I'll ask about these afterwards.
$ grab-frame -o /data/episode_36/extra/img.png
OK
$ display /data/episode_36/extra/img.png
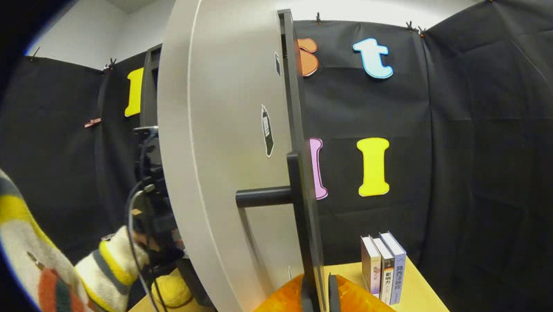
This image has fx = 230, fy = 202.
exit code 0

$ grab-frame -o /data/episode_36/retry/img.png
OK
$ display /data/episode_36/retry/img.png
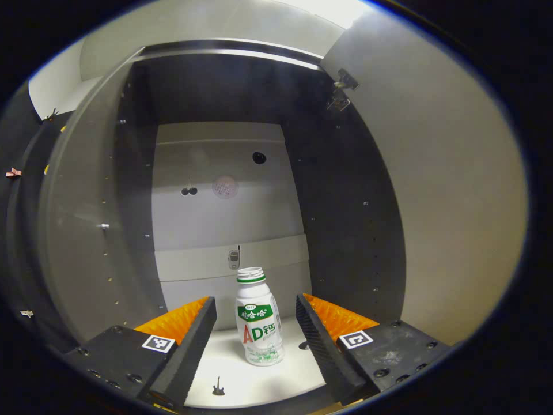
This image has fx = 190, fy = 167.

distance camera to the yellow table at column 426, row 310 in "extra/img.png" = 10.8 cm
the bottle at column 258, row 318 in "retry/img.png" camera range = 19.9 cm
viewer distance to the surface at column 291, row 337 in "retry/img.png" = 30.2 cm
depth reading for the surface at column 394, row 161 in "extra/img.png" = 25.7 cm
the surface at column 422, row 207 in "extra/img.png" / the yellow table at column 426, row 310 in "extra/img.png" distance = 17.7 cm
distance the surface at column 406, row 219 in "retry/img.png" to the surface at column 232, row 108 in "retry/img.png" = 45.9 cm
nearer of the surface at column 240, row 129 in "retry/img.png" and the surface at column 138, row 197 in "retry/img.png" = The surface at column 138, row 197 in "retry/img.png"
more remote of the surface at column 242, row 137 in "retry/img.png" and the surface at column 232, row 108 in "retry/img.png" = The surface at column 242, row 137 in "retry/img.png"
